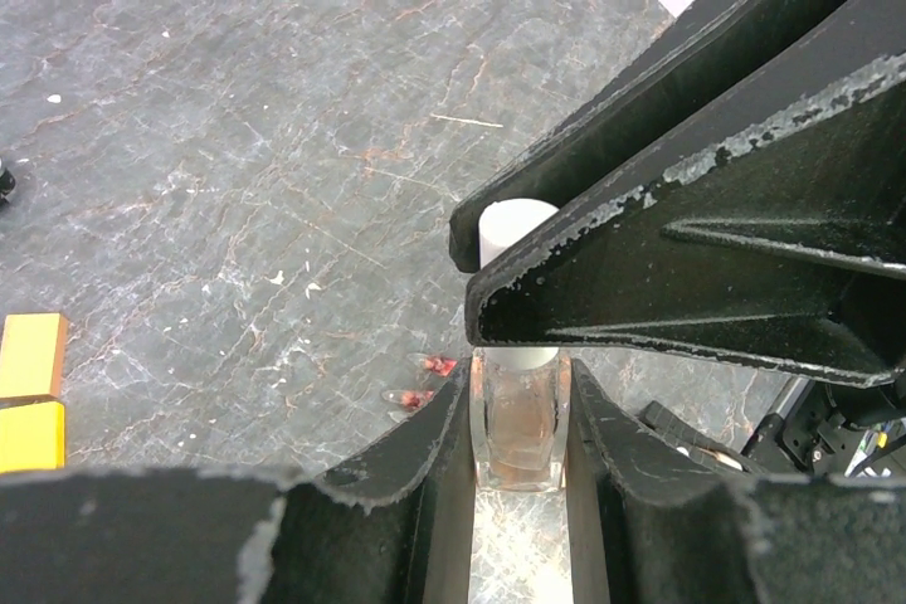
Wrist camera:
Q1. If the yellow block at pixel column 33, row 334 were put where the bottle at pixel column 519, row 376 is and the bottle at pixel column 519, row 376 where the yellow block at pixel column 33, row 334 is, would the bottle at pixel column 519, row 376 be moving away from the camera?
A1. yes

Q2. If a zoomed-in crop is centered on the bottle at pixel column 519, row 376 and I want it on the yellow block at pixel column 33, row 334 instead, which way do I slide the crop, right or left?
A2. left

Q3. If you removed whichever of the yellow block at pixel column 33, row 334 or the bottle at pixel column 519, row 376 is further right in the image, which would remain?
A3. the yellow block

